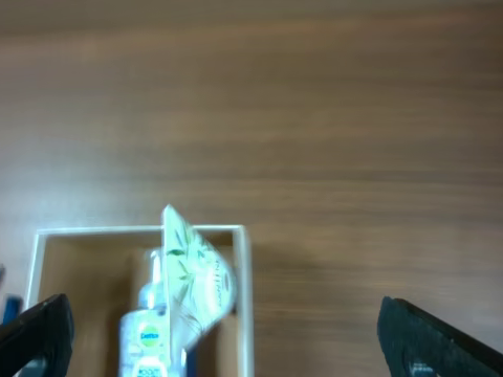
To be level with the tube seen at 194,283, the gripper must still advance 10 centimetres.
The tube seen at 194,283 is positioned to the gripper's left.
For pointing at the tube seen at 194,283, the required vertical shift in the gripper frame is down.
